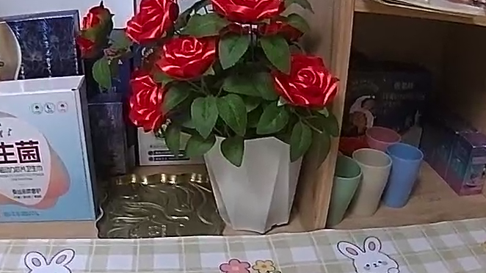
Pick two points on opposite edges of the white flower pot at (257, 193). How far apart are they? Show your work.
Real size ~ 13.0 cm
Edges: (211, 186), (296, 184)
Size in the image = sqrt((296 - 211)**2 + (186 - 184)**2) = 85 px
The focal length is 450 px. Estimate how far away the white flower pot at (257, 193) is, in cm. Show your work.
Depth = focal length * real size / size in the image = 450 * 13.0 / 85 = 68.8 cm
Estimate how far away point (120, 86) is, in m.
0.784
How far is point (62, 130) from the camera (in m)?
0.673
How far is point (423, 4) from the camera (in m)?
0.482
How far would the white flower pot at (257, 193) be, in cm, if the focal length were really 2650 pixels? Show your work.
Depth = focal length * real size / size in the image = 2650 * 13.0 / 85 = 405.3 cm
